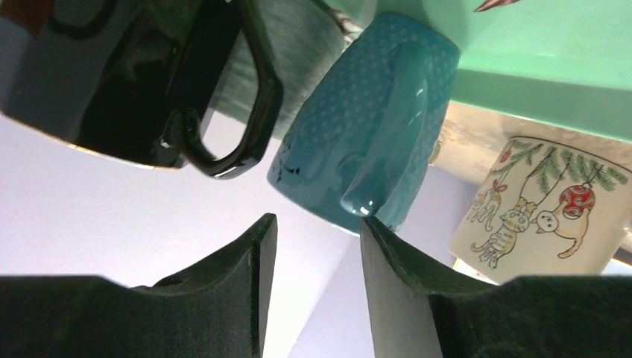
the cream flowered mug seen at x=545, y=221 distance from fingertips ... 17.4 cm
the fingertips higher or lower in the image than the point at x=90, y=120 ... lower
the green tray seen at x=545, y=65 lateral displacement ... 9.6 cm right
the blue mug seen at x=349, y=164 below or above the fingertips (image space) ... above
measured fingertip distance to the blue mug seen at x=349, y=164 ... 2.8 cm
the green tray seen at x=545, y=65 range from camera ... 13.5 cm
